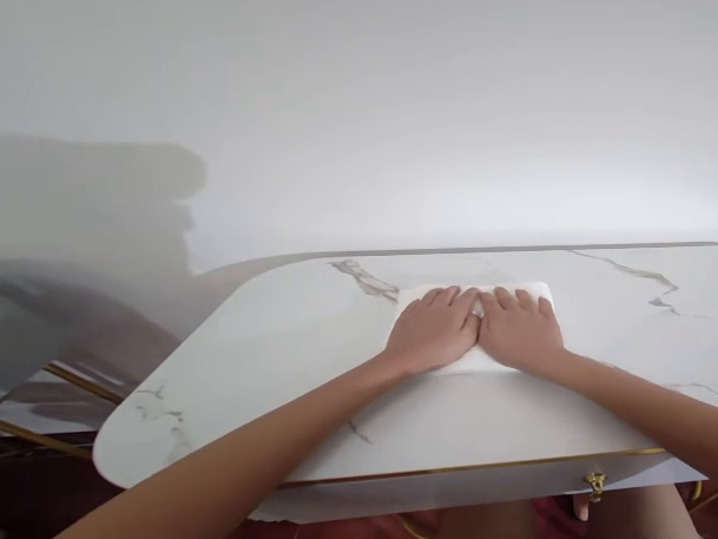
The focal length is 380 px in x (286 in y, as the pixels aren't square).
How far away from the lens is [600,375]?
255 mm

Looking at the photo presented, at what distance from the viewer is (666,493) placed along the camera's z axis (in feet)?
1.143

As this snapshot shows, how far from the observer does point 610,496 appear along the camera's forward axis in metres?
0.383

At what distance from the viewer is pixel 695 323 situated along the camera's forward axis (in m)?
0.327

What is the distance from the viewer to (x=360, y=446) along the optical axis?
0.321 m

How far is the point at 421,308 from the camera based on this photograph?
16.65 inches

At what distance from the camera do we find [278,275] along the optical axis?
640mm

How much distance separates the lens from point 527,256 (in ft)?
1.798

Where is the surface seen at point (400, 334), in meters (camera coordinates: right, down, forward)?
(0.033, 0.083, 0.394)

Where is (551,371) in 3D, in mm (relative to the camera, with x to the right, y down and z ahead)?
(145, 111, 282)

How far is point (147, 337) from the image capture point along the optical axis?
1084 mm

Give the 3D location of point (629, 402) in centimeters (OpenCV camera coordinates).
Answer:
(18.8, 13.2, 22.5)
